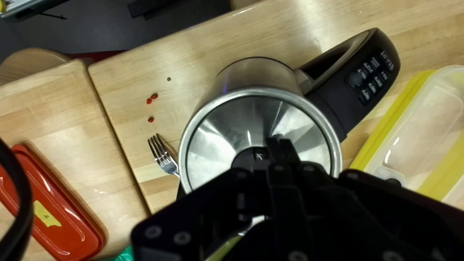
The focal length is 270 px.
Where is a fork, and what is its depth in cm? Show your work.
Position in the image: (163, 158)
Edges: (151, 137), (173, 174)
Apparent span = √((173 − 151)² + (174 − 137)²) = 43 px
Real span ≈ 7.0 cm
Distance = focal length × real span / apparent span = 270 × 7.0 / 43 = 44.0 cm
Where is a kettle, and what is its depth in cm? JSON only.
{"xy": [303, 104], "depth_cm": 17.2}
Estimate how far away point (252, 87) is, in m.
0.175
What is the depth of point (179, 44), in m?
0.383
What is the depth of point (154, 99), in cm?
40.8
